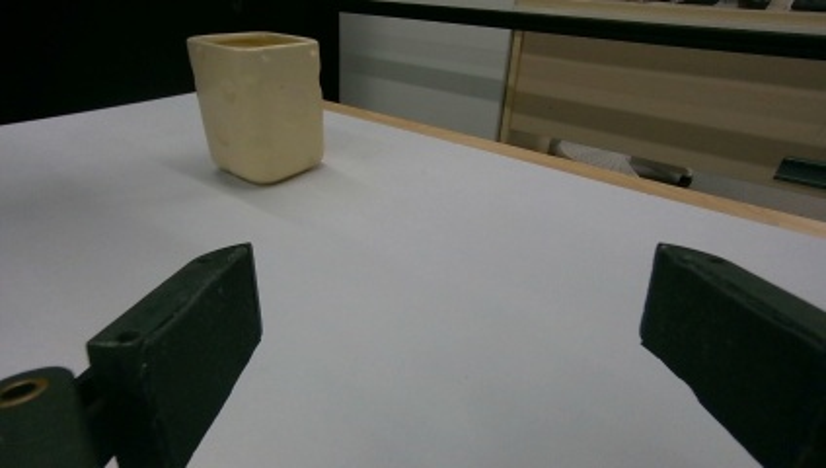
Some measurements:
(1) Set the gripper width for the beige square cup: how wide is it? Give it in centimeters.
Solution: roughly 9.6cm
